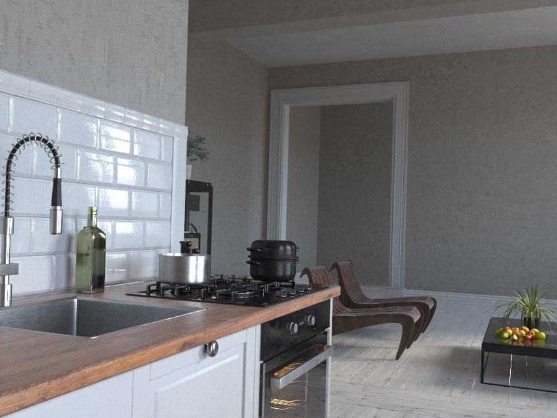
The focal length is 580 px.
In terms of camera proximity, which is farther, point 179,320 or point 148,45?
point 148,45

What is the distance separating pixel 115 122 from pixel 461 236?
5.81 meters

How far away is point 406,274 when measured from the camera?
24.3ft

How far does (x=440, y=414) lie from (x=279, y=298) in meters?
2.05

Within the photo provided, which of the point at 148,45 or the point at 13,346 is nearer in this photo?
the point at 13,346

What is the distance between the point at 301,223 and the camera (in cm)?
967

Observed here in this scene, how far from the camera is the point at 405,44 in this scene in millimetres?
7010

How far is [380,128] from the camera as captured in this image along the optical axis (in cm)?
998

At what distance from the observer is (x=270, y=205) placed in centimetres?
816

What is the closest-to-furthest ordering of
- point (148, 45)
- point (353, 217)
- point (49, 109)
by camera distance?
1. point (49, 109)
2. point (148, 45)
3. point (353, 217)

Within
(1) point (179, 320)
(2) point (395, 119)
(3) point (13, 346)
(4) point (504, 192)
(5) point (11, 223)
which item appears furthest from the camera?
(2) point (395, 119)

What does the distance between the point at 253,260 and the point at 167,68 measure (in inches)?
38.5

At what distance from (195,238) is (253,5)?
6.96ft

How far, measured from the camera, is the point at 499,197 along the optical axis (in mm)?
6991

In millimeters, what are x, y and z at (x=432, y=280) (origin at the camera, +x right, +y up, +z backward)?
(1950, -901, -7271)

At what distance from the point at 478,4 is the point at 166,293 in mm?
3534

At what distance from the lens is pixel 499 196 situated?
22.9 ft

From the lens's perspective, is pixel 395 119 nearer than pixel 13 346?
No

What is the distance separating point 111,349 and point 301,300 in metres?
0.90

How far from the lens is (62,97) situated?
74.4 inches

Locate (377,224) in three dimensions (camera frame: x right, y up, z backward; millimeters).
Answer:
(1714, -271, -9952)

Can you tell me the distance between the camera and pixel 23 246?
1754mm

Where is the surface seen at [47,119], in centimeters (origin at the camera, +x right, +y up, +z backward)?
(-73, 28, -183)
